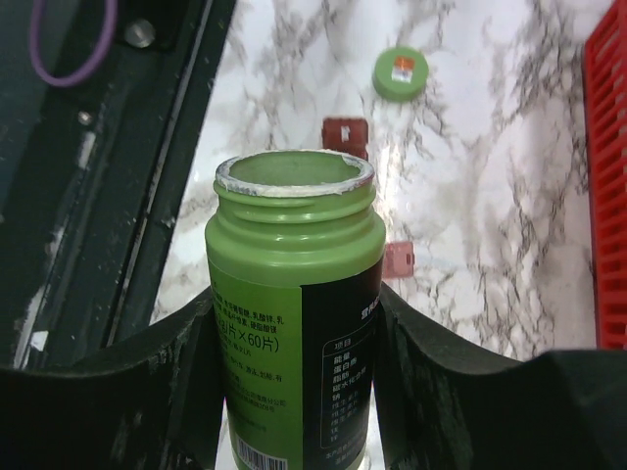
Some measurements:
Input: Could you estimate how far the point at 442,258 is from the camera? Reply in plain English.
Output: The depth of the point at 442,258 is 13.0 inches.
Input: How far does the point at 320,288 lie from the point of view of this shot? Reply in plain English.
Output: The point at 320,288 sits 3.4 inches from the camera.
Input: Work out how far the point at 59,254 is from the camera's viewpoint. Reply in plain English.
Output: Measured from the camera, the point at 59,254 is 13.3 inches away.
